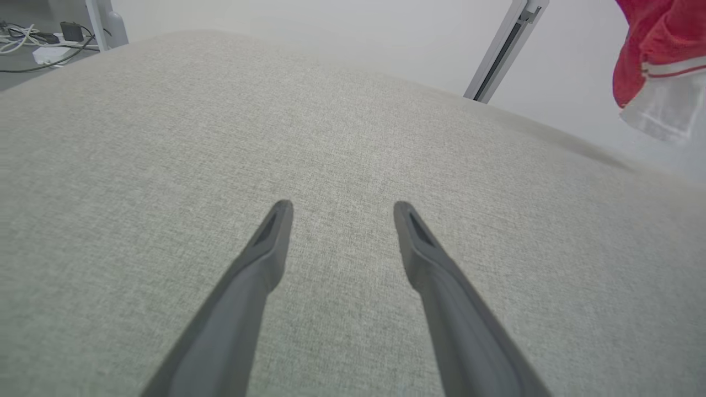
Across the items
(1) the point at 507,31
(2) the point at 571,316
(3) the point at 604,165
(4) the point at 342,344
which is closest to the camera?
(4) the point at 342,344

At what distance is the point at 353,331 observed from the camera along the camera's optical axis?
13.7 centimetres

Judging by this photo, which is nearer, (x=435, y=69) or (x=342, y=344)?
(x=342, y=344)

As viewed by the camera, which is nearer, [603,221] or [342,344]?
[342,344]

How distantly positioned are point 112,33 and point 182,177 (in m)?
0.96

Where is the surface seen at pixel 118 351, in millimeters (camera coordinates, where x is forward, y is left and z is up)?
(113, 102, -71)

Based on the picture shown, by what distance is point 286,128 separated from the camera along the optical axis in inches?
9.23

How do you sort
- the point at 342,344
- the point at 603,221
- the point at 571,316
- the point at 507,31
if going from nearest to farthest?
the point at 342,344 → the point at 571,316 → the point at 603,221 → the point at 507,31

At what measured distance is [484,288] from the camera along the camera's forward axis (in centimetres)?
16.6

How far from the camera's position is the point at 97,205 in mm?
153

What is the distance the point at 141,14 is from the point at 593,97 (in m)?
1.23

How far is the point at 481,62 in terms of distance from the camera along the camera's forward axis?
66.7cm

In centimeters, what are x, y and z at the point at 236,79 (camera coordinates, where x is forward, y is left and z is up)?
(28.6, 12.2, 11.7)

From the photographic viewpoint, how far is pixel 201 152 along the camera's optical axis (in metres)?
0.20

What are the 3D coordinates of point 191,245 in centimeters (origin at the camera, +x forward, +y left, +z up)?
(14.8, 8.9, -3.1)

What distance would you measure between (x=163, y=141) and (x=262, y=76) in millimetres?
145

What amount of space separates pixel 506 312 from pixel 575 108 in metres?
0.79

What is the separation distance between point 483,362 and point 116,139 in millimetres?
248

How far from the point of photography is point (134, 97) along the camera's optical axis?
0.23m

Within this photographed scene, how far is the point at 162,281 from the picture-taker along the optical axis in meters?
0.13

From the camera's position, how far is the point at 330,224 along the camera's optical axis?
0.574ft

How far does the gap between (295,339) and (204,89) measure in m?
0.24
